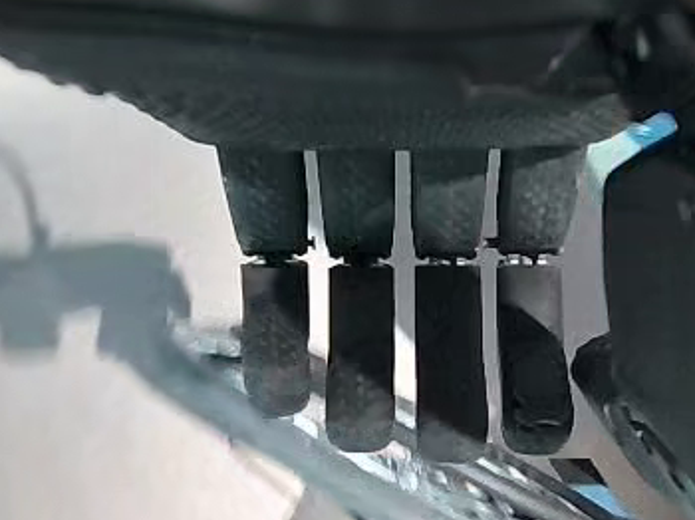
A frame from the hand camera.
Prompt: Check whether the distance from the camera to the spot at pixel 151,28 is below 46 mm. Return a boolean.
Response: False

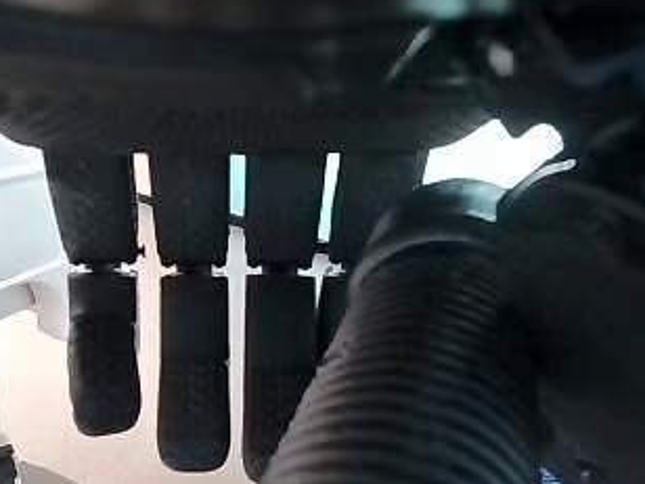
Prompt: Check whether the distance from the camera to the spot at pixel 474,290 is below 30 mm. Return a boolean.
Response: False

